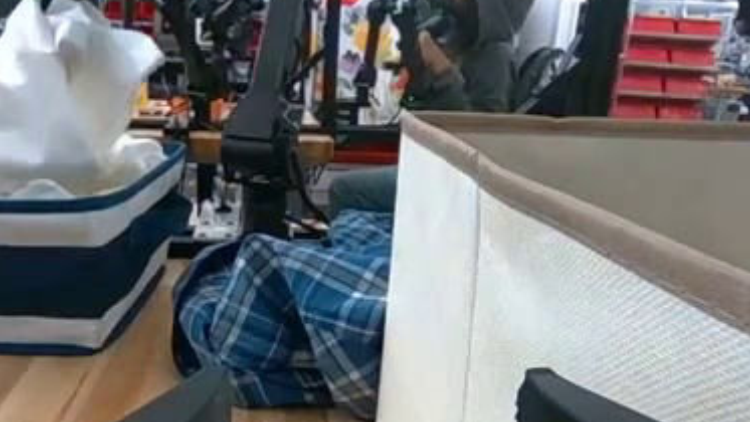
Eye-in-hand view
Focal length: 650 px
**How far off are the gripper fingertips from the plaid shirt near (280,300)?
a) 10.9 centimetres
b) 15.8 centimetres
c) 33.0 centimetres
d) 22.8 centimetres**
c

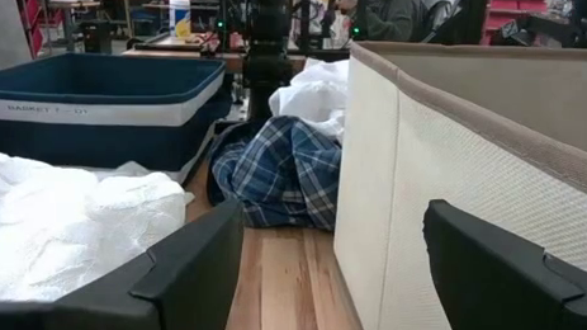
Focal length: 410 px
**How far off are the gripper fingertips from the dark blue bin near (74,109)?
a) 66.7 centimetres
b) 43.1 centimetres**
b

